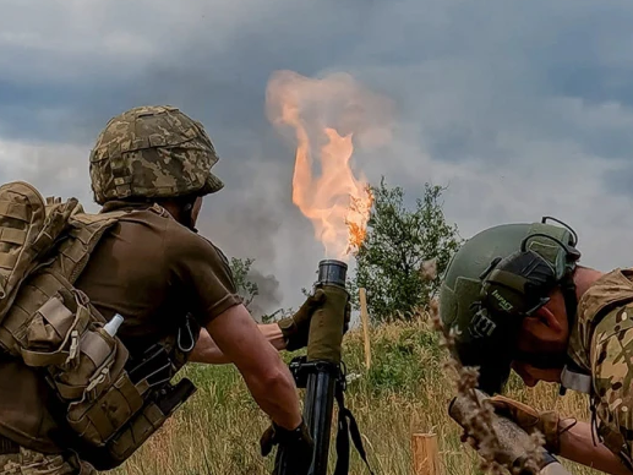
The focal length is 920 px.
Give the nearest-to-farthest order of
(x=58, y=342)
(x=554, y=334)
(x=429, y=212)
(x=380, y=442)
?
(x=554, y=334), (x=58, y=342), (x=380, y=442), (x=429, y=212)

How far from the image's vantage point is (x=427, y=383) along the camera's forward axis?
10.2 meters

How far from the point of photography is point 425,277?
57.3 inches

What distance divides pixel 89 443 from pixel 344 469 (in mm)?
1092

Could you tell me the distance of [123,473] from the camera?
21.8 ft

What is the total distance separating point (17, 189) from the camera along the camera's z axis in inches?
154

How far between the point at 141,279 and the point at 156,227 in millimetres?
229

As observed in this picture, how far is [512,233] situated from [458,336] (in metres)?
0.38

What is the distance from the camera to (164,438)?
9420 mm

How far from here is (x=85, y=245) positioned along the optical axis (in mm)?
3844

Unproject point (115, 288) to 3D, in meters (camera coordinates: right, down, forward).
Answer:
(-0.82, 0.21, 3.84)

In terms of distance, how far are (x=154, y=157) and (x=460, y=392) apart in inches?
117

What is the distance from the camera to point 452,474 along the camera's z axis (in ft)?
16.5

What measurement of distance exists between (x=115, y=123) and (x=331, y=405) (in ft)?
5.36

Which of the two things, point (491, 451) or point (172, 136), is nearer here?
point (491, 451)

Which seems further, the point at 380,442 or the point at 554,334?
the point at 380,442

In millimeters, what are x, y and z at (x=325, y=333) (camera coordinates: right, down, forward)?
(39, 426, 4084)

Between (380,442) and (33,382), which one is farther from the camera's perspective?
(380,442)

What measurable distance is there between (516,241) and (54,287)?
1864 mm

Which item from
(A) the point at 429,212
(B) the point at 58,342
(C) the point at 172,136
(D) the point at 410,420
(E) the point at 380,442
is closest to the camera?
(B) the point at 58,342

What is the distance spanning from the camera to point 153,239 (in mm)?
3857

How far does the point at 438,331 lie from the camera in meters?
1.50

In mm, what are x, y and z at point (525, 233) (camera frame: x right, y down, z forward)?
(680, -14, 2969)
